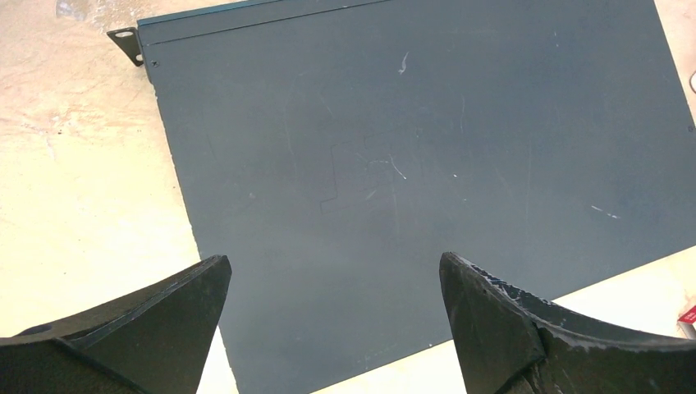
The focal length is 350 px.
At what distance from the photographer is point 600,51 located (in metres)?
0.310

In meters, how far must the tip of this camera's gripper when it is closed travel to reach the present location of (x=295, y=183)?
0.121

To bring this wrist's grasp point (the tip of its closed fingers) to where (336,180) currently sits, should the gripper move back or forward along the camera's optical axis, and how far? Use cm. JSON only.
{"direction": "forward", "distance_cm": 11.5}

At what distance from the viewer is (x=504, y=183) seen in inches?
11.19

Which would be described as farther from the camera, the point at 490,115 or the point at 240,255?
the point at 490,115

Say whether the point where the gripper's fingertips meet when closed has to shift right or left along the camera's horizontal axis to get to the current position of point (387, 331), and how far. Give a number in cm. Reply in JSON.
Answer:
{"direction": "right", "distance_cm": 3.3}

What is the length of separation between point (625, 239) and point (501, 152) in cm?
13.3

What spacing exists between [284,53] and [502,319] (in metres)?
0.243

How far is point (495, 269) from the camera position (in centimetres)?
27.6

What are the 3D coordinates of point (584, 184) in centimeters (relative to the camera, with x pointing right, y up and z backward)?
(19.6, 1.4, -29.6)

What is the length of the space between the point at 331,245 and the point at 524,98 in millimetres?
201

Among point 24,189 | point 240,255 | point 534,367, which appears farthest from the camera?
point 24,189

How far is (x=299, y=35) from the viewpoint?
0.268 m

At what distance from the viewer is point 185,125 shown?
0.816 ft

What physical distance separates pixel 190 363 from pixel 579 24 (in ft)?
1.253

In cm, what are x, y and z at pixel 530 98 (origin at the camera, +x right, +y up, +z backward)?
(14.9, 8.6, -29.5)

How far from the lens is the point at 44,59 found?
0.278 m

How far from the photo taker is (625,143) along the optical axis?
30.6 centimetres

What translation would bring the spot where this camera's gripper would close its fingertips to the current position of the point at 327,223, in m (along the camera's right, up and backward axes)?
(-0.011, 0.008, -0.111)

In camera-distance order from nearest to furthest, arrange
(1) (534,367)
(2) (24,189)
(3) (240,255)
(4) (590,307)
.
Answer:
(1) (534,367) → (3) (240,255) → (2) (24,189) → (4) (590,307)

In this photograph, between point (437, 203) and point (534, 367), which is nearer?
point (534, 367)

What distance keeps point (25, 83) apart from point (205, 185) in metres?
0.177

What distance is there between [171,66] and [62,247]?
6.43 inches

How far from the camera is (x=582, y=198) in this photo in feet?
0.965

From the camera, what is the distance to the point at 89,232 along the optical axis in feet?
0.895

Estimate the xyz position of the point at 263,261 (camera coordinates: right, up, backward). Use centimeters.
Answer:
(-6.3, -4.3, -25.0)
